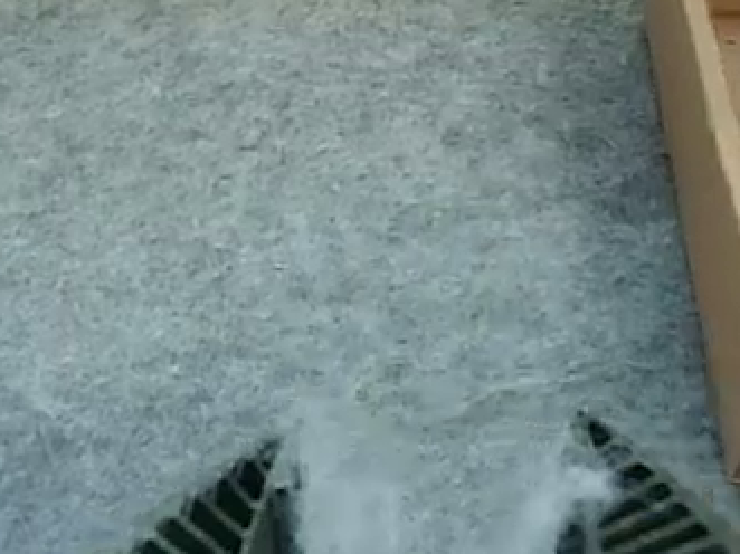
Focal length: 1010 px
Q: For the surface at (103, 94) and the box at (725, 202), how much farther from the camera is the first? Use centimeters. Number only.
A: 8.2
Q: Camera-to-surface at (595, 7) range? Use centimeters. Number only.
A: 31.0
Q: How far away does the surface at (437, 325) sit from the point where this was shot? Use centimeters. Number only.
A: 24.5
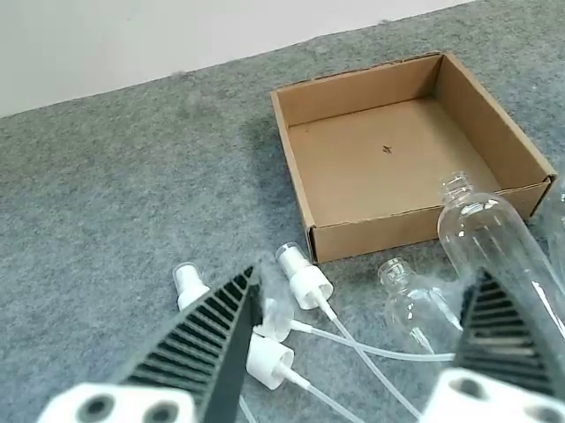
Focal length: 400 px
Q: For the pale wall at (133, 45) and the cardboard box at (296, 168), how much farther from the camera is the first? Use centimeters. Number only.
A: 14.9
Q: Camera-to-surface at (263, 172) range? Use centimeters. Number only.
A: 32.7
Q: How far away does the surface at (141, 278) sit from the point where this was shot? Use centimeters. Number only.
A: 27.7
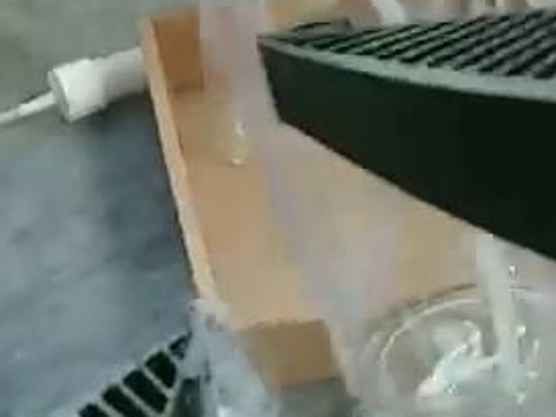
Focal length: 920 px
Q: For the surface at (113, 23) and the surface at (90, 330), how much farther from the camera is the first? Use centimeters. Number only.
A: 10.2
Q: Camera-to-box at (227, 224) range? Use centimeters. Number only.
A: 33.2
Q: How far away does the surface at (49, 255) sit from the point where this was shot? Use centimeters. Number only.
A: 32.8
